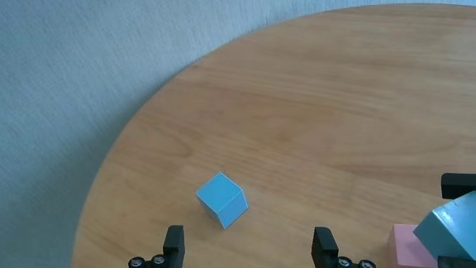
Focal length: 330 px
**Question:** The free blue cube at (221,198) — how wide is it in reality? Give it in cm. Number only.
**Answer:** 4.2

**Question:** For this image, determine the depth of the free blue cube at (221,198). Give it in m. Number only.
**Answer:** 0.273

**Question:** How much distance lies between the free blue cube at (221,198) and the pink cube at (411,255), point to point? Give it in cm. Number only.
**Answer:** 14.4

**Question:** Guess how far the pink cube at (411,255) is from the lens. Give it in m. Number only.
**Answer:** 0.212

